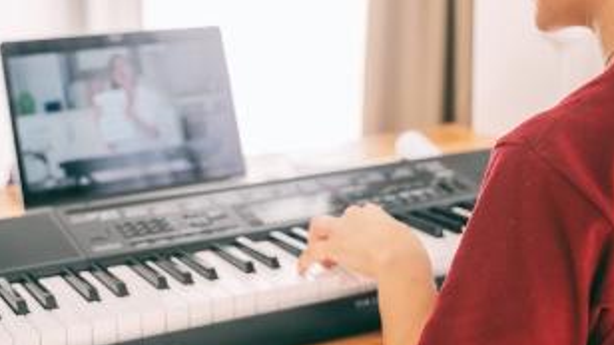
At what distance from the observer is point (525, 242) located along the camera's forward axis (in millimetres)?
780

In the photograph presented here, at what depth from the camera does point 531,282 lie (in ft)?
2.57

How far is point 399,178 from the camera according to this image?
61.2 inches

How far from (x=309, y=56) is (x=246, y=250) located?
1.50 meters

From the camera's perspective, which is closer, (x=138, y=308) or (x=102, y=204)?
(x=138, y=308)

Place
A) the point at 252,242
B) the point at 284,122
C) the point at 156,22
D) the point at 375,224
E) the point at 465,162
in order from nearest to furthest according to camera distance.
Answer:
the point at 375,224
the point at 252,242
the point at 465,162
the point at 284,122
the point at 156,22

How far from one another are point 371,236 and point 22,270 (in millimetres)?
414

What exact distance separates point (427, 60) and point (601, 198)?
1450mm

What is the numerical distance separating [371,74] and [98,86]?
95 cm

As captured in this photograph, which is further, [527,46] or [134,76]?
[527,46]

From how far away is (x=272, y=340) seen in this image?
46.2 inches

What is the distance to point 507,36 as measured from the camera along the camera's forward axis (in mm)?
2055

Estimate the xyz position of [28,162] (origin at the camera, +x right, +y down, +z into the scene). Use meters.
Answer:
(-0.38, -0.01, 1.43)

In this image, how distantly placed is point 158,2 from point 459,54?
5.60 feet

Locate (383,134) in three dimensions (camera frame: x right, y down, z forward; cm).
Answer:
(16, -8, 218)

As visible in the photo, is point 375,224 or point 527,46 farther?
point 527,46

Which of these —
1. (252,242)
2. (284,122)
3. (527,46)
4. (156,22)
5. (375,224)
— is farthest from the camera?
(156,22)

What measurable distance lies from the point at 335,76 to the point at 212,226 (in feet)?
4.44

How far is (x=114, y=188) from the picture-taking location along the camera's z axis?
4.85 feet

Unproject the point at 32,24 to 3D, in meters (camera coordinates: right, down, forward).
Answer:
(-1.03, -0.55, 3.90)

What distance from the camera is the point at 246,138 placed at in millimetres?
3140

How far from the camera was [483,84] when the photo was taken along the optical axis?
2132mm

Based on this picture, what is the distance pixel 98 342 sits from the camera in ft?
3.56
